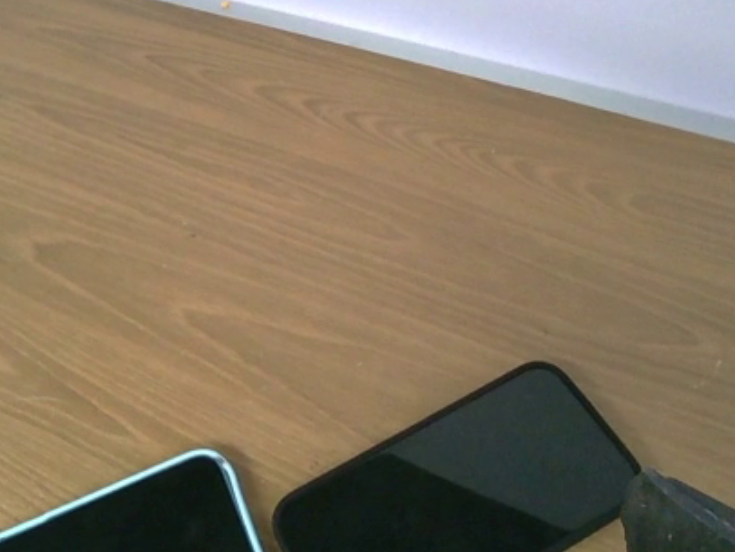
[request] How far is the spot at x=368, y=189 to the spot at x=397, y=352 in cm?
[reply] I'd say 10.7 centimetres.
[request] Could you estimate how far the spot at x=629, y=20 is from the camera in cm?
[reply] I'd estimate 42.3 centimetres.
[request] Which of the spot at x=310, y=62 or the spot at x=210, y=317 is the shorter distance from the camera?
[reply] Looks like the spot at x=210, y=317.
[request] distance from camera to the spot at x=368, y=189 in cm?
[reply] It's 41.6 centimetres away.
